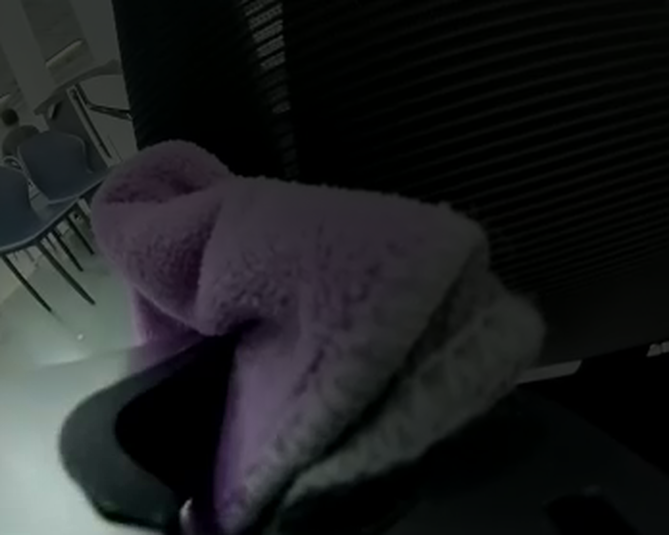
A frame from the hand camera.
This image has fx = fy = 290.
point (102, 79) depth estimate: 47.7 inches.
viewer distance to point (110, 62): 48.3 inches.
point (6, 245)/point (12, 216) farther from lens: Point (12, 216).
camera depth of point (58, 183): 45.5 inches.
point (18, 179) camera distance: 36.0 inches.
